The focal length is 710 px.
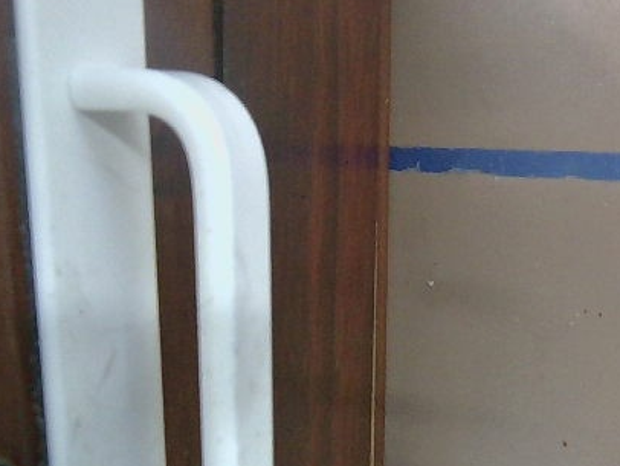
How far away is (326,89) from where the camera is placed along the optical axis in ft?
0.714

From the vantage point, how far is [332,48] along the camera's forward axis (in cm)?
22.0

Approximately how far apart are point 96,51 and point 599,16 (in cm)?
17.2

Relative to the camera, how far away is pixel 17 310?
12.3 cm

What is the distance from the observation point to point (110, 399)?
5.42 inches

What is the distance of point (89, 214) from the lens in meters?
0.130

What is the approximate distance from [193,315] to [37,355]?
1.60 inches

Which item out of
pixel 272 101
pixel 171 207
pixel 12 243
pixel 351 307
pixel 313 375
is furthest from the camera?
pixel 351 307

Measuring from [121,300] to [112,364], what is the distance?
0.040 ft

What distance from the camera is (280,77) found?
0.194m

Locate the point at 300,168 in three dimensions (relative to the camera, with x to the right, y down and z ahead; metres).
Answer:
(-0.003, -0.019, 0.208)

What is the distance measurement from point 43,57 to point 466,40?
170 millimetres

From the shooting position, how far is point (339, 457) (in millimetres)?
250

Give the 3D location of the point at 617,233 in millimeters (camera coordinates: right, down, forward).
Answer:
(106, 0, 236)

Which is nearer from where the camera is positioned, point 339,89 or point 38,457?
point 38,457

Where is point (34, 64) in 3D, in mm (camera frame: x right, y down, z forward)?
(-45, -27, 119)

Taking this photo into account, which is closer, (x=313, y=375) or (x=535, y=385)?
(x=313, y=375)

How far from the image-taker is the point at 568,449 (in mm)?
255

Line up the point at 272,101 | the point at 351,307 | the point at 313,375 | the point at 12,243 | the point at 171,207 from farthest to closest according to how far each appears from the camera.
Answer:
1. the point at 351,307
2. the point at 313,375
3. the point at 272,101
4. the point at 171,207
5. the point at 12,243

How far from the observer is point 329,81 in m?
0.219

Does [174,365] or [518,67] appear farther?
[518,67]

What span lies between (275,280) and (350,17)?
9.1 cm

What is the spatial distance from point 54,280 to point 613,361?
0.196 metres
